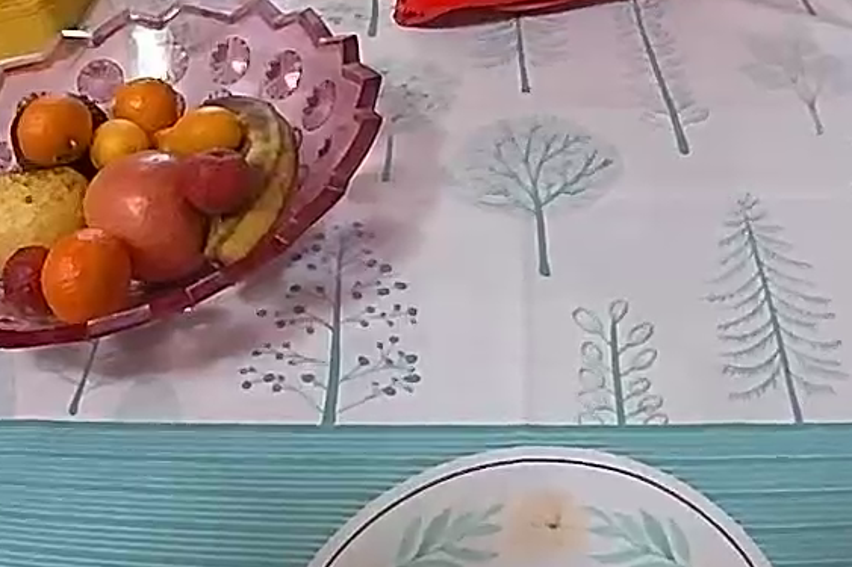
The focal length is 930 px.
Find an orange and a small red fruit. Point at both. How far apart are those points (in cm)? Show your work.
Orange: at (83, 277), depth ≈ 40.3 cm
Small red fruit: at (218, 182), depth ≈ 42.2 cm
Gap in the image plane ≈ 7.4 cm
Depth gap = 42.2 - 40.3 = 1.9 cm
Distance = sqrt(gap in the image plane^2 + depth gap^2) = sqrt(7.4^2 + 1.9^2) = 7.6 cm
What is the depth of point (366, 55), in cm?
58.9
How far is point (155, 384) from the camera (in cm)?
44.0
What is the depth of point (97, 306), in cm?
40.8
